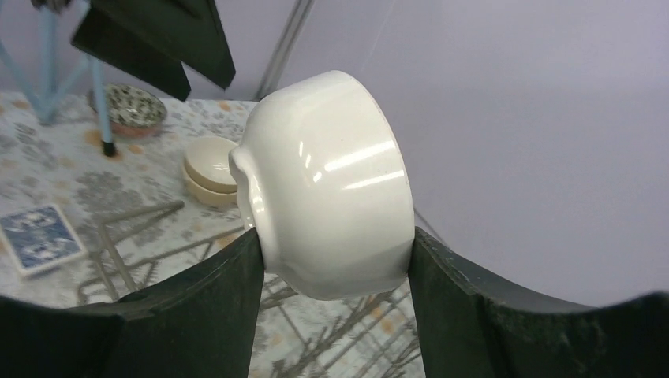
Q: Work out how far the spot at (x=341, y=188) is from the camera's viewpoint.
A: 118 millimeters
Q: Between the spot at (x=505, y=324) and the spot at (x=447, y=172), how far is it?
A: 651 millimeters
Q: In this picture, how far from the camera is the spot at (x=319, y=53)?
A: 837 millimeters
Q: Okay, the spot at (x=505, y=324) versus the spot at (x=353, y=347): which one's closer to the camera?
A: The spot at (x=505, y=324)
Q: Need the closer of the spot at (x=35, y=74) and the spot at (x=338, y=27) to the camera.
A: The spot at (x=35, y=74)
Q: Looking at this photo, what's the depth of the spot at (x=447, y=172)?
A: 680 millimeters
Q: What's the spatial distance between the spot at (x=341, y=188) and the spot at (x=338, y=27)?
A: 770 millimeters
